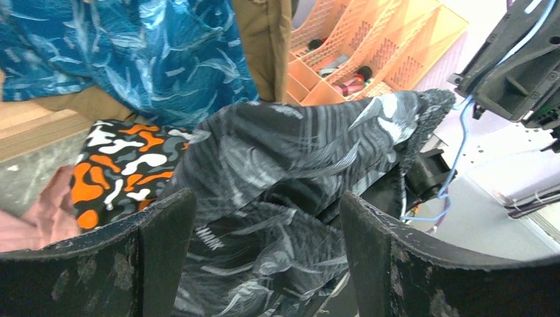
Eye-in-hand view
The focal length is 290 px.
Measure how far the pink garment at (45, 226) is from the gripper's fingertips. (in mm) No need to be exact. Format: JSON Answer: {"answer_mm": 383}
